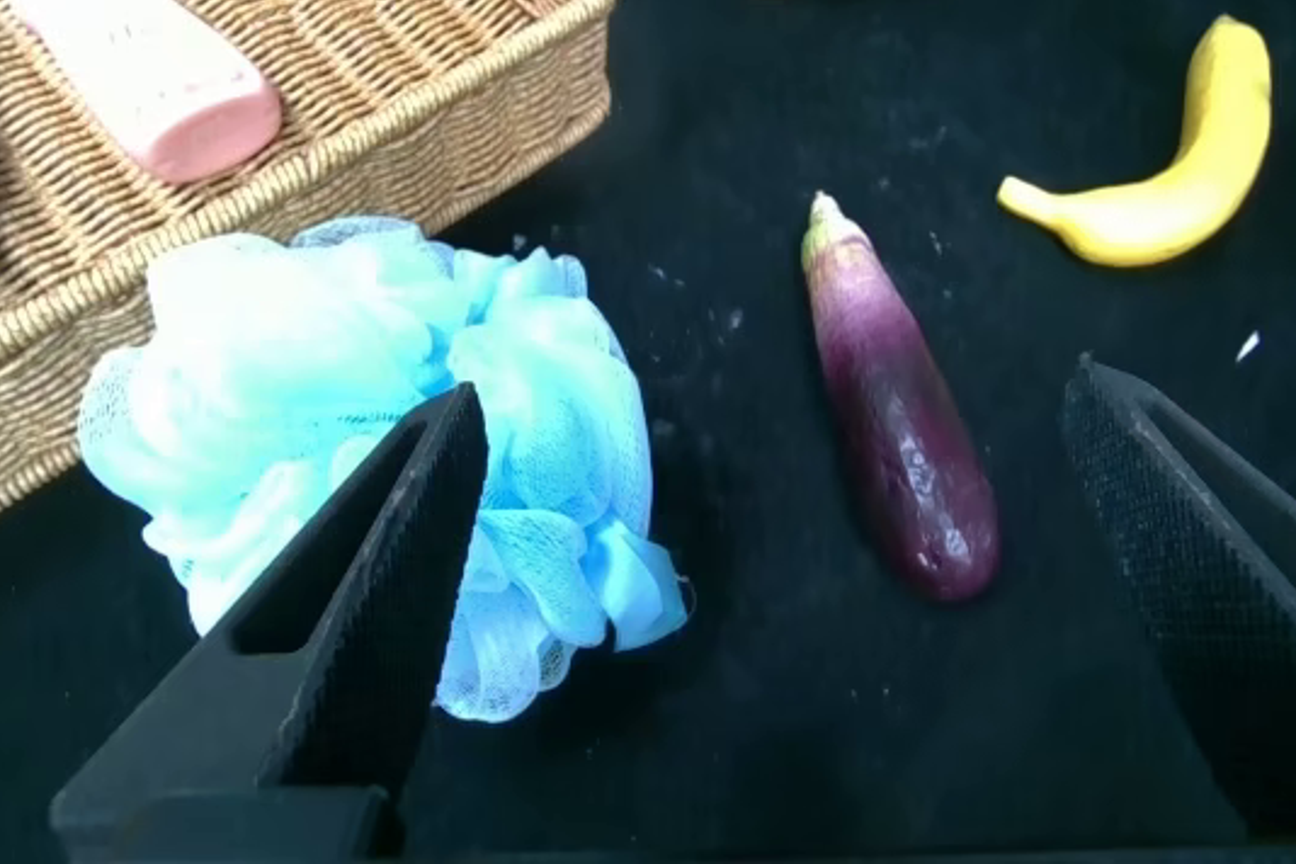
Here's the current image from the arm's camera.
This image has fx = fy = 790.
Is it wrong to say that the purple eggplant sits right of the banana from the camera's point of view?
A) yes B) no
A) yes
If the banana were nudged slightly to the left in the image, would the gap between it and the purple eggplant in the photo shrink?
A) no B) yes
B) yes
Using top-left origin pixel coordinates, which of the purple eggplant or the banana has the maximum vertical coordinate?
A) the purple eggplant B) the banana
A) the purple eggplant
